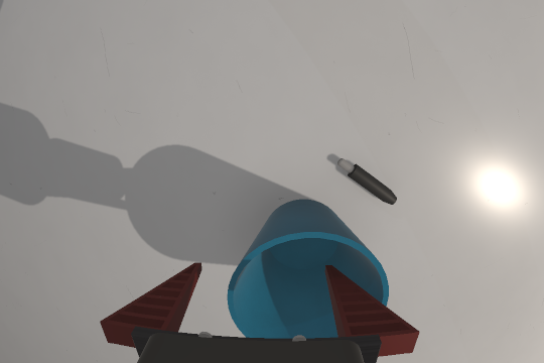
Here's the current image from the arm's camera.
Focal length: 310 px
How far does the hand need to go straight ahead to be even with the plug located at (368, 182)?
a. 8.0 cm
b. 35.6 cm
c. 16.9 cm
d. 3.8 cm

d

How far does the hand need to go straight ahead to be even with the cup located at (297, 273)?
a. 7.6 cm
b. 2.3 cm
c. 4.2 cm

c

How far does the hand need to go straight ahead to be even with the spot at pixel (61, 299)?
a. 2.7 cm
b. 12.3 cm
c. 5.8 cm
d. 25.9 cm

c

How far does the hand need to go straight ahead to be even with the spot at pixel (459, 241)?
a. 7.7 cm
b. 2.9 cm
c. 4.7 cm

c

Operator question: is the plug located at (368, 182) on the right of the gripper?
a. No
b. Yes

b

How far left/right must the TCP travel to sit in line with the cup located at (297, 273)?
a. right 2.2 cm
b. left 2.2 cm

a

